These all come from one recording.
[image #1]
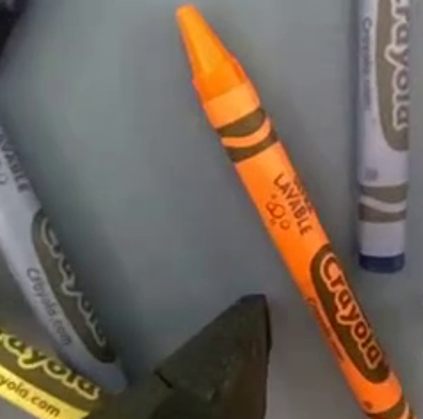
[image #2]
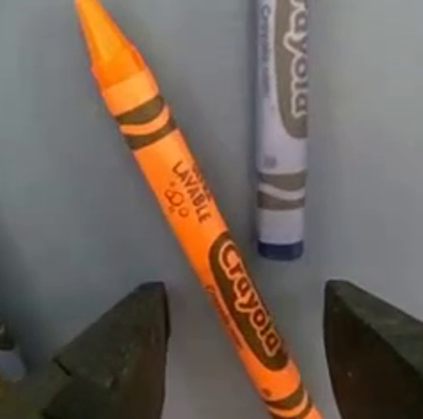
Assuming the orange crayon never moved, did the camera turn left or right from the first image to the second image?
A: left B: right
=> B: right
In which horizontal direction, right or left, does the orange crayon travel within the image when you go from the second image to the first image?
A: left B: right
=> B: right
